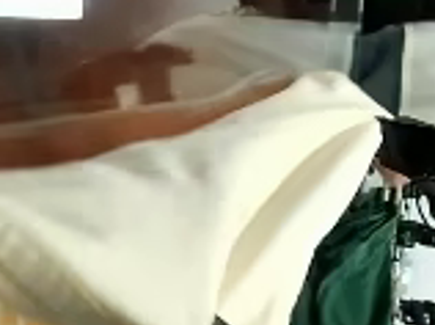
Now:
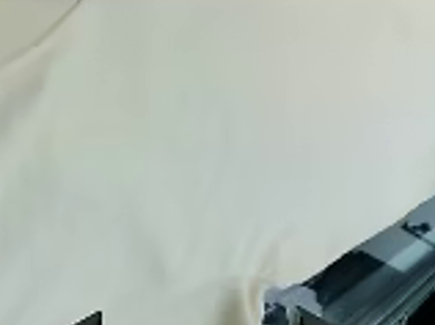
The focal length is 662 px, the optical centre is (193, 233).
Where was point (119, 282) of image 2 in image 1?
out of view
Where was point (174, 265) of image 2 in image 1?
out of view
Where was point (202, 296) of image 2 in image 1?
out of view
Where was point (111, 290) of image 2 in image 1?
out of view
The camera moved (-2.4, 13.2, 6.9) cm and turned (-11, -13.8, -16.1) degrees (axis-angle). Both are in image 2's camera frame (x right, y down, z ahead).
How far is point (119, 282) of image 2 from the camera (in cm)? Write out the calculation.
In image 1: out of view, so can't triangulate
Depth ≈ 30.4 cm
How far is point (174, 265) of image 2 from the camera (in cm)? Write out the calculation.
In image 1: out of view, so can't triangulate
Depth ≈ 33.5 cm
